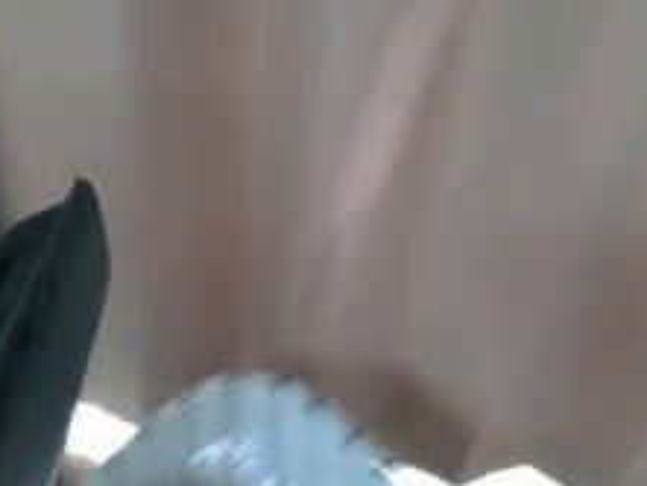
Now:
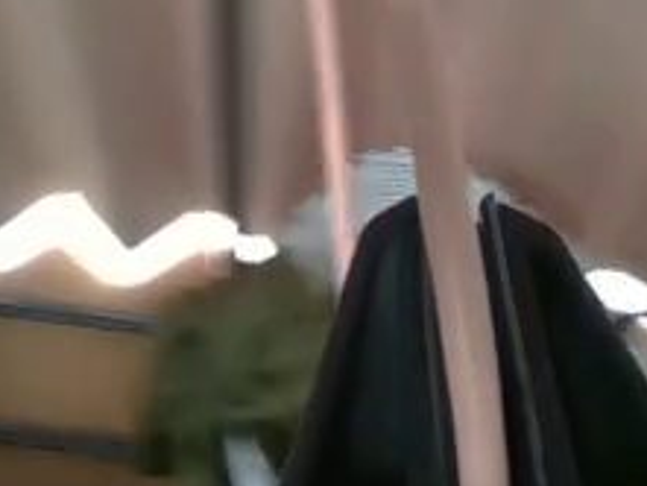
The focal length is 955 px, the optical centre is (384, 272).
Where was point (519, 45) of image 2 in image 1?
[398, 248]
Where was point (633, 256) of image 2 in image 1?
[538, 452]
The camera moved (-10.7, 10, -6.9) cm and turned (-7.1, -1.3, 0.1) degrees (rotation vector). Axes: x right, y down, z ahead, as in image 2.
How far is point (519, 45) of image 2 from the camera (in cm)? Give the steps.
In image 1: (398, 248)
Lens distortion: small
With the camera's turn undone = (398, 248) rotated by (7.1, 1.3, -0.1) degrees = (420, 129)
Disparity in x = 420 − 519 = -99 px
Pixels from centre = 420 − 384 = 36 px
Depth = (focal length × move right − pixels from centre × move ahead) ÷ disparity = (955 × (-10.7) − 36 × (-6.9)) ÷ (-99) = (-10218.5 − (-248.4)) ÷ (-99) = -9970.1 ÷ (-99) = 100.7 cm
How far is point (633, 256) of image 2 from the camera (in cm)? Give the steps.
In image 1: (538, 452)
Lens distortion: small
With the camera's turn undone = (538, 452) rotated by (7.1, 1.3, -0.1) degrees = (558, 332)
Disparity in y = 332 − 256 = 76 px
Pixels from centre = 332 − 272 = 60 px
Depth = (focal length × move down − pixels from centre × move ahead) ÷ disparity = (955 × 10 − 60 × (-6.9)) ÷ 76 = (9550 − (-414)) ÷ 76 = 9964 ÷ 76 = 131.1 cm
